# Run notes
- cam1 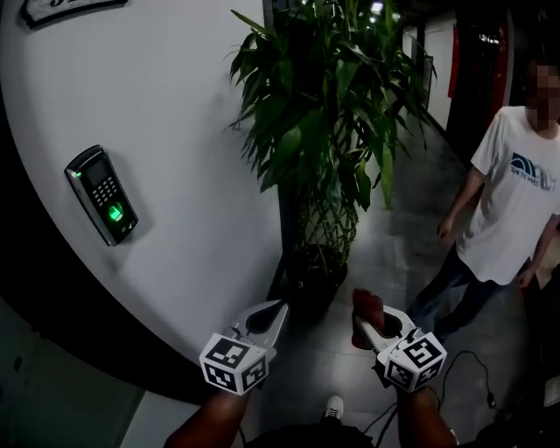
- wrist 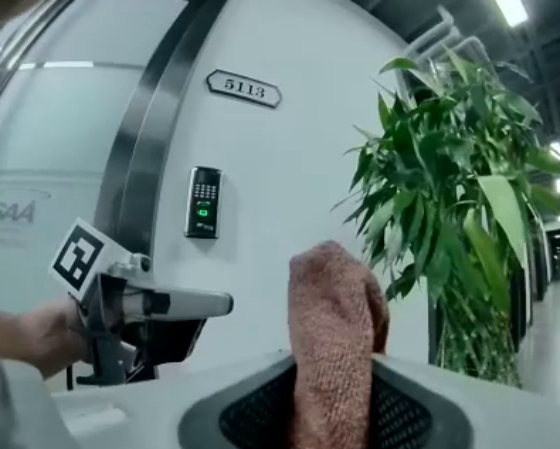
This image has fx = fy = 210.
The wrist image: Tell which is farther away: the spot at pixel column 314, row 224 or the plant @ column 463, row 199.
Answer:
the spot at pixel column 314, row 224
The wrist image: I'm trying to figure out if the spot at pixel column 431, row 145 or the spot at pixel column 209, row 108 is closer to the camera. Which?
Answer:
The spot at pixel column 431, row 145 sits closer.
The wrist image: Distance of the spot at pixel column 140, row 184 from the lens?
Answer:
It's roughly 20.0 in from the lens.
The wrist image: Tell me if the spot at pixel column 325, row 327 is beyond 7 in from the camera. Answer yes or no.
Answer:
no
